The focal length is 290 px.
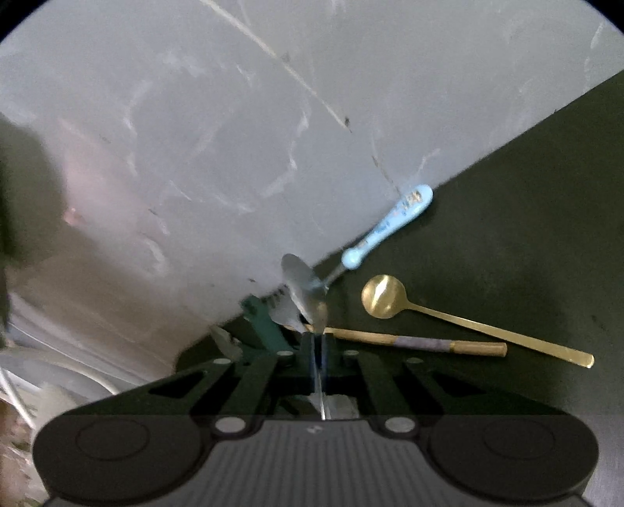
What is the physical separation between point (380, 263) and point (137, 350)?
1.296 ft

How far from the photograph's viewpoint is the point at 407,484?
0.117 feet

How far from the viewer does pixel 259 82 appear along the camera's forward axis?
0.146m

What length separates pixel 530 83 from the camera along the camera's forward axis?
0.451 feet

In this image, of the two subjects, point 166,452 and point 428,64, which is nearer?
point 166,452

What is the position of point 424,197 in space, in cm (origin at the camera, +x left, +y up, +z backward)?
(-8.3, 5.6, -20.6)

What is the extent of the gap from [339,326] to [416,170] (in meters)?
0.131

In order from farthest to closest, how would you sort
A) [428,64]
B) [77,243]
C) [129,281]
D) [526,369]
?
[129,281] → [77,243] → [428,64] → [526,369]

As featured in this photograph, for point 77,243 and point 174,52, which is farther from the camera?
point 77,243

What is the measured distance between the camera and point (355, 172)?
0.658 feet

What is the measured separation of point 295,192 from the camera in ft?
0.688

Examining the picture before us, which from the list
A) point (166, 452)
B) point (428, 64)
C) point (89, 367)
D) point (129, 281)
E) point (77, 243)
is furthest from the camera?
point (89, 367)

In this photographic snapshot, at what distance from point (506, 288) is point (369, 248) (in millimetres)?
112

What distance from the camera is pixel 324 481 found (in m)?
0.038

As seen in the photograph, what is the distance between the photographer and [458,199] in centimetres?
18.9

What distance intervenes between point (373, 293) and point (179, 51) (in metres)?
0.202

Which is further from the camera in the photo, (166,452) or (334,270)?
(334,270)

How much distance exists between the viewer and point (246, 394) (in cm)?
7.1

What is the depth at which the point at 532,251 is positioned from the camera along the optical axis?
135 millimetres

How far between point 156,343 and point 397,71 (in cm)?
42.8

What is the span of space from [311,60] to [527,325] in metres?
0.190

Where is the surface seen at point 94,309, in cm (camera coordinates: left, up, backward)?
(29.2, -5.1, -29.9)

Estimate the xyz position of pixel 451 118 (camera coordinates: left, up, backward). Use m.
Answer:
(-0.095, 0.106, -0.167)
